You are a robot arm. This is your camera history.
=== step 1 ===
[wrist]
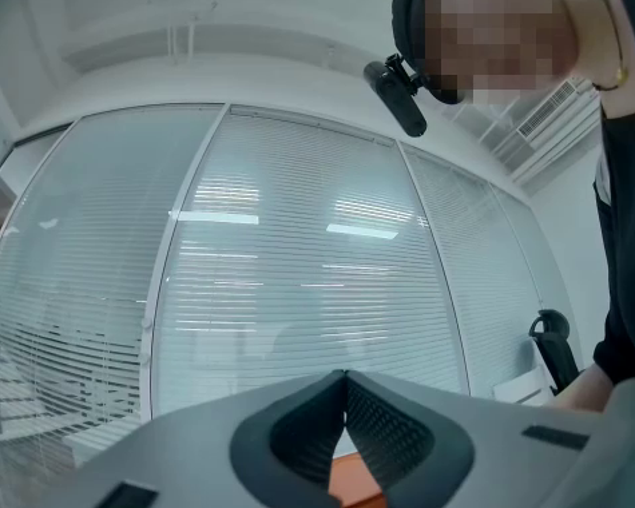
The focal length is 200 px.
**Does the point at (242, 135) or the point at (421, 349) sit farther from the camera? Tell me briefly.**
That's the point at (242, 135).

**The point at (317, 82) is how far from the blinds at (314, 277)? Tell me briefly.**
roughly 1.631 meters

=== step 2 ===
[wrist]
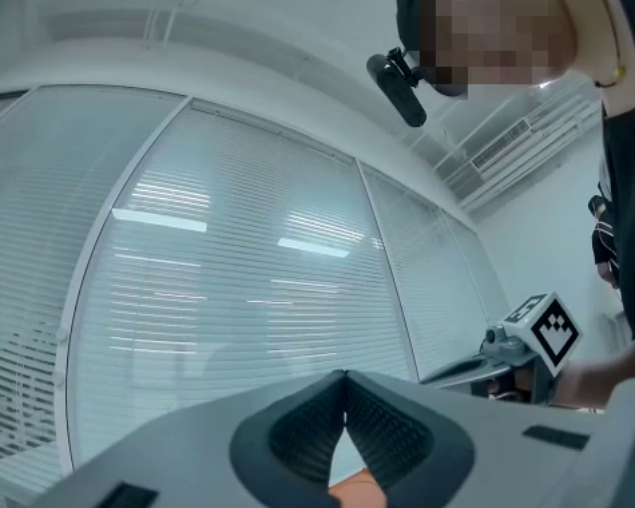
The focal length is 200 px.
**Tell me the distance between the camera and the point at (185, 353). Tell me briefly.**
Maybe 0.418 meters.

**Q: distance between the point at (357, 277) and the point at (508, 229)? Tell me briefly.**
I'd say 2.634 meters.

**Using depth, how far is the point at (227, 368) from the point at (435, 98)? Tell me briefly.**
Just about 2.815 meters.

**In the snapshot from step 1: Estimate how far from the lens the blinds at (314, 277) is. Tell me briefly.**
The camera is 0.672 meters from the blinds at (314, 277).

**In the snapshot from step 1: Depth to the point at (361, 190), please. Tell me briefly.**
Looks like 0.918 meters.

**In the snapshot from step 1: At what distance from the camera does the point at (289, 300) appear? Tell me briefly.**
It's roughly 0.620 meters from the lens.

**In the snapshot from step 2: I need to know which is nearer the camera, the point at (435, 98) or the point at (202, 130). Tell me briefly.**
The point at (202, 130) is closer.

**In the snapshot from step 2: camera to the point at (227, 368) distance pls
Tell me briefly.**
The point at (227, 368) sits about 0.447 meters away.

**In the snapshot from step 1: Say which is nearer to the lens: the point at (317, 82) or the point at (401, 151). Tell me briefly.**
The point at (401, 151).

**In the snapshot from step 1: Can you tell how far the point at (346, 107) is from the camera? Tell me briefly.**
The depth is 1.261 meters.

